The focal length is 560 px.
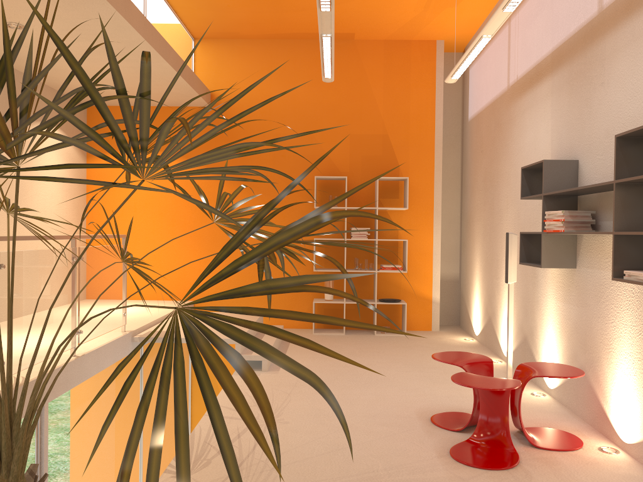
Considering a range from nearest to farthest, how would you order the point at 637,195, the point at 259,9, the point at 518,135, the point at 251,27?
the point at 637,195 → the point at 518,135 → the point at 259,9 → the point at 251,27

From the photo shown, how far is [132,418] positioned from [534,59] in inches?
197

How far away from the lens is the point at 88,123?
746cm

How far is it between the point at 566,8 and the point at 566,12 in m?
0.04

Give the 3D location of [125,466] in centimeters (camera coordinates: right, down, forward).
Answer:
(-38, 44, 108)

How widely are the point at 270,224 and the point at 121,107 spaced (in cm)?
173

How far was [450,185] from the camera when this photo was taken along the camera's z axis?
7870mm

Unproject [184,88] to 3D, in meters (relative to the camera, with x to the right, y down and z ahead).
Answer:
(-1.59, -1.78, 6.47)

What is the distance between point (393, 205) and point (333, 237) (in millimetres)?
906

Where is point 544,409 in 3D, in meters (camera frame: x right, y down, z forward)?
(1.66, 1.25, 4.14)

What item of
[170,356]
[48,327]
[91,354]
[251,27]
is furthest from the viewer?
[251,27]

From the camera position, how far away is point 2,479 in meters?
2.12

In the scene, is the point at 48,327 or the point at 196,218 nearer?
the point at 48,327

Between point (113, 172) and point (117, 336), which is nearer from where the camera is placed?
point (117, 336)

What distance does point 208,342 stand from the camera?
3.99 feet

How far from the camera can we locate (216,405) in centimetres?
113

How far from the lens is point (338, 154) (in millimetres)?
7396

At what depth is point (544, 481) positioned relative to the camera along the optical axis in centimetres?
294

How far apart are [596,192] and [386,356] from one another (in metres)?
2.84

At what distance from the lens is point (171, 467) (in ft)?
9.97

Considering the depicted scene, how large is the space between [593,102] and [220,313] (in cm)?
460

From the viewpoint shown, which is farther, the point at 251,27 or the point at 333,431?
the point at 251,27

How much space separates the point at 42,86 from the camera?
5.33ft
